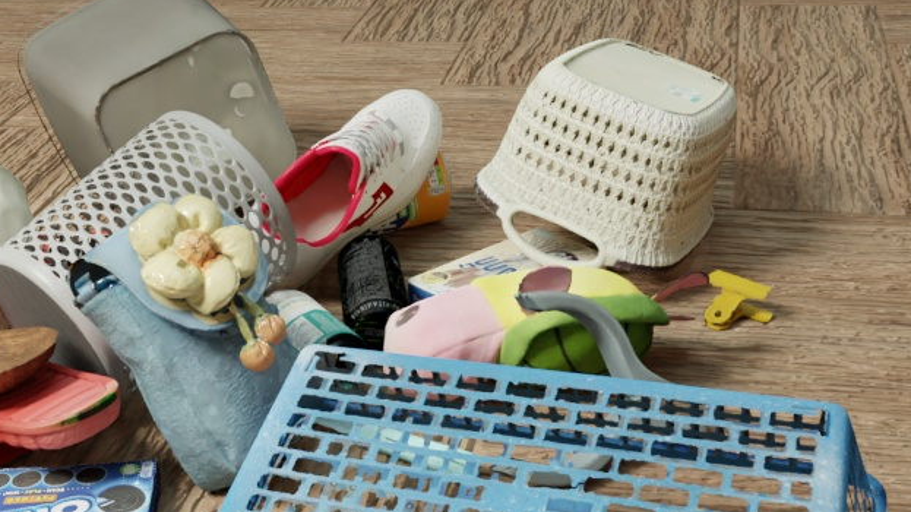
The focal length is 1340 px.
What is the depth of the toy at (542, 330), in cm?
96.1
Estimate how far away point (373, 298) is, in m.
1.043
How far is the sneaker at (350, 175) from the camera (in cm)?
112.1
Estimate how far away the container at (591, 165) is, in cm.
112.6
